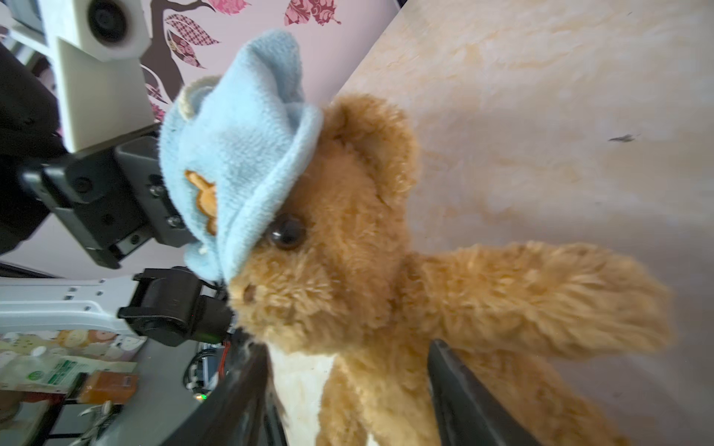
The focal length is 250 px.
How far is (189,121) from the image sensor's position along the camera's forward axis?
0.392 ft

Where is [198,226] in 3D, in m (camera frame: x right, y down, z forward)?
(-0.068, 0.007, 0.114)

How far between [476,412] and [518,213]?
0.706 ft

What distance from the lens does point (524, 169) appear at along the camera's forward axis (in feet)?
0.805

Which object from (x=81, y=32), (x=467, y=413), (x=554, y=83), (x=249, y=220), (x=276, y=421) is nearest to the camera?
(x=467, y=413)

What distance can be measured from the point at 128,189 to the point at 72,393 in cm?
64.5

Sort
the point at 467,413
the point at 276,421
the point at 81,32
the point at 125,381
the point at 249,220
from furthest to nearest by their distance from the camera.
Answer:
the point at 125,381 > the point at 276,421 > the point at 81,32 > the point at 249,220 > the point at 467,413

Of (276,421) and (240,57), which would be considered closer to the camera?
(240,57)

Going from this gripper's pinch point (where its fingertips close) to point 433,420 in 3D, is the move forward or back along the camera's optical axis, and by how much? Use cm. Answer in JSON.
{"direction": "forward", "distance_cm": 2.0}

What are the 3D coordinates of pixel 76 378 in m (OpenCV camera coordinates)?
(-0.549, 0.318, 0.509)

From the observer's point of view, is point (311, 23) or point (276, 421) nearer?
point (276, 421)

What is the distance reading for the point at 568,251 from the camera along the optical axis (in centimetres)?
9.7

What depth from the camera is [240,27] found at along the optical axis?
0.541 meters

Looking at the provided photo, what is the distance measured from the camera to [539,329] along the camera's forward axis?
91mm

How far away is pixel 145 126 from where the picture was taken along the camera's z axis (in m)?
0.169

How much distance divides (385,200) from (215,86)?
0.099 metres

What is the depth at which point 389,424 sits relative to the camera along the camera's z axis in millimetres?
124

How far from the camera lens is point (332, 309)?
0.101m

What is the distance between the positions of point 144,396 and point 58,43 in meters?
0.652

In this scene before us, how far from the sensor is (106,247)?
146 millimetres

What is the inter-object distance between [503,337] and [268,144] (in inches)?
4.54

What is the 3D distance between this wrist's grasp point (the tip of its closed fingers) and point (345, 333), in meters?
0.012

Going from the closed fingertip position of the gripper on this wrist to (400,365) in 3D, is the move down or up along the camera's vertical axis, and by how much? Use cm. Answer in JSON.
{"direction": "down", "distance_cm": 1.8}

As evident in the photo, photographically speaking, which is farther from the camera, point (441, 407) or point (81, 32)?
point (81, 32)

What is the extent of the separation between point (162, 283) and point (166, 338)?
6.9 cm

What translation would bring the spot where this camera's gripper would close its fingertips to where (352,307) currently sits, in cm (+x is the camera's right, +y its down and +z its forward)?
(0.3, -1.2, 1.2)

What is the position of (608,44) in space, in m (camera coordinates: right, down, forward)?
(0.264, -0.157, 0.251)
